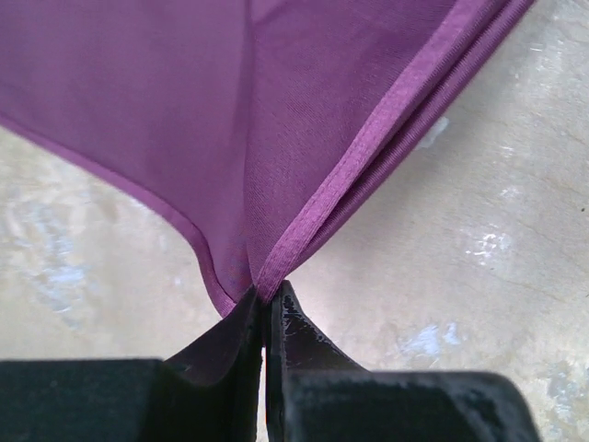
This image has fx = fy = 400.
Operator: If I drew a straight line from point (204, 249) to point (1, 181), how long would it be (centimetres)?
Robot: 11.9 cm
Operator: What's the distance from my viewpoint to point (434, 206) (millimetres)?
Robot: 185 mm
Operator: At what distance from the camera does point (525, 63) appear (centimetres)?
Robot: 16.2 cm
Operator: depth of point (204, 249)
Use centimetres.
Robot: 20.3 cm
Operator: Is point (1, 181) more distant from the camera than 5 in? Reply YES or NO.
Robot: YES
